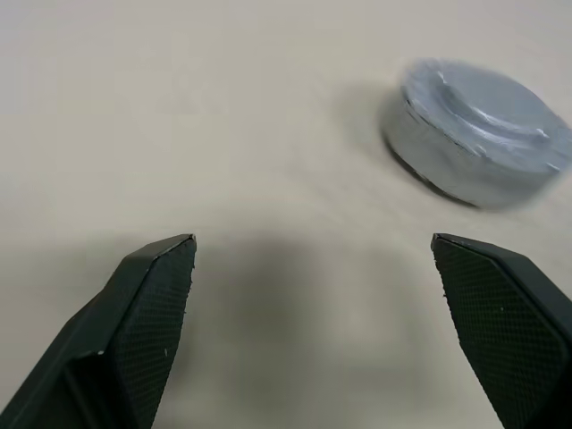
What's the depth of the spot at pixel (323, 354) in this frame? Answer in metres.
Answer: Maybe 0.117 metres.
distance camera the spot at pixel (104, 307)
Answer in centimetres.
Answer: Depth: 6.2 centimetres.
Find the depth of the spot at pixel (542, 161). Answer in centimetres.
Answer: 15.7 centimetres or so.
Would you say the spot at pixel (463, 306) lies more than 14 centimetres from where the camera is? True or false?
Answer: False
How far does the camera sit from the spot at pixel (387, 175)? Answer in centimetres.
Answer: Approximately 18.4 centimetres.
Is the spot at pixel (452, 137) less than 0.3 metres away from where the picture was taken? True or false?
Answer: True
